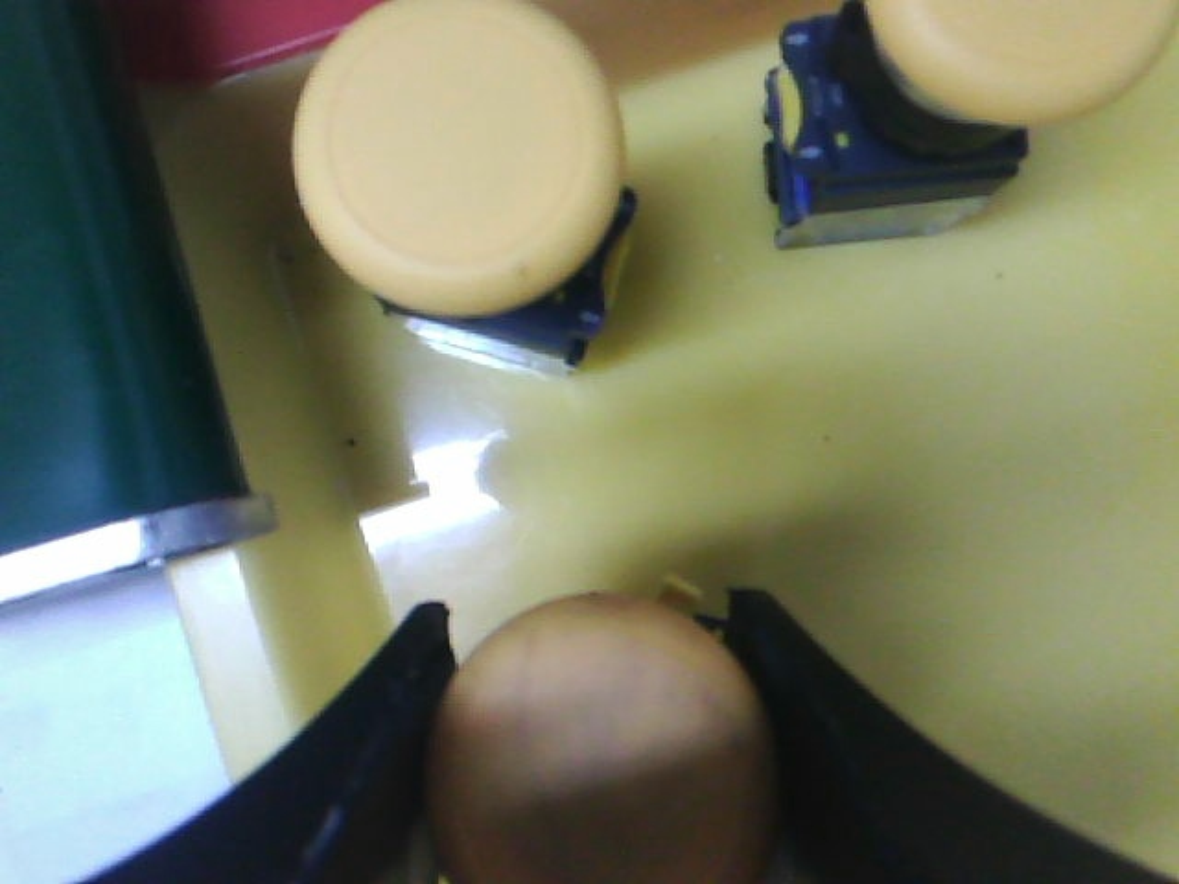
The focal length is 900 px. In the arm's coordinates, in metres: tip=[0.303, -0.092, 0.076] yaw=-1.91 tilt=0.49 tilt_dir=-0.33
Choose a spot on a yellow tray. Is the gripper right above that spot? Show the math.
Yellow tray: at (914, 437)
Where the gripper would land: (607, 669)
Offset right in the image ~ 0.062 m
Offset up in the image ~ 0.036 m
Image right, in the arm's axes = (cos(yaw), sin(yaw)) = (cos(-1.91), sin(-1.91)) = (-0.333, -0.943)
Image up, in the arm's axes = (-sin(yaw), cos(yaw)) = (0.943, -0.333)
Move = offset right * image right + offset up * image up = 0.062 * (-0.333, -0.943) + 0.036 * (0.943, -0.333) = (0.013, -0.070) m
Target = tip + move = (0.303, -0.092) + (0.013, -0.070) = (0.316, -0.162) m
Distance to move = sqrt(0.013**2 + (-0.070)**2) = 0.071 m
Lined up (within 0.02 m)? 0.071 >= 0.02, so no
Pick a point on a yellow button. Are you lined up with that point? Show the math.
Yellow button: at (461, 127)
Where the gripper would land: (607, 669)
Offset right in the image ~ -0.015 m
Offset up in the image ~ 0.064 m
Image right, in the arm's axes = (cos(yaw), sin(yaw)) = (cos(-1.91), sin(-1.91)) = (-0.333, -0.943)
Image up, in the arm's axes = (-sin(yaw), cos(yaw)) = (0.943, -0.333)
Move = offset right * image right + offset up * image up = -0.015 * (-0.333, -0.943) + 0.064 * (0.943, -0.333) = (0.065, -0.007) m
Target = tip + move = (0.303, -0.092) + (0.065, -0.007) = (0.368, -0.099) m
Distance to move = sqrt(0.065**2 + (-0.007)**2) = 0.065 m
Lined up (within 0.02 m)? 0.065 >= 0.02, so no
